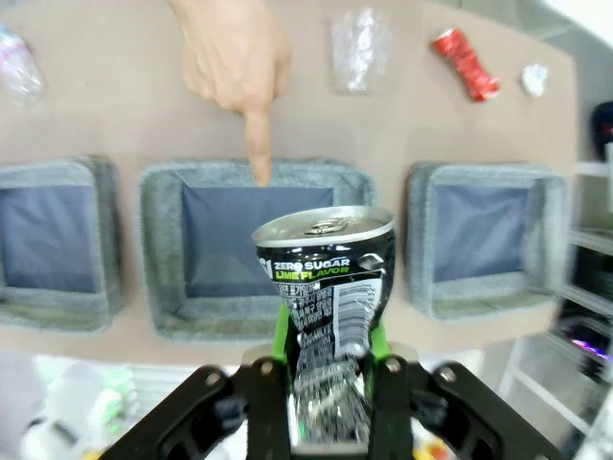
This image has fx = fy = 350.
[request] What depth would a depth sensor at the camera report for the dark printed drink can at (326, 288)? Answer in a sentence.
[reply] The z-distance from the camera to the dark printed drink can at (326, 288) is 0.103 meters.
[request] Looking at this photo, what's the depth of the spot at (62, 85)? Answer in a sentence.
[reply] The depth of the spot at (62, 85) is 0.381 meters.
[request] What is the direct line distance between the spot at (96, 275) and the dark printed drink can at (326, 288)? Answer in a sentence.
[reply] The spot at (96, 275) and the dark printed drink can at (326, 288) sit about 0.463 meters from each other.
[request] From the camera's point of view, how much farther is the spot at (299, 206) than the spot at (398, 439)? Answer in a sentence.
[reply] Measured from the camera, the spot at (299, 206) sits behind the spot at (398, 439) by 0.397 meters.
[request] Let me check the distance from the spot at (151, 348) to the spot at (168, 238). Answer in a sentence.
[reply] The direct distance between the spot at (151, 348) and the spot at (168, 238) works out to 0.183 meters.
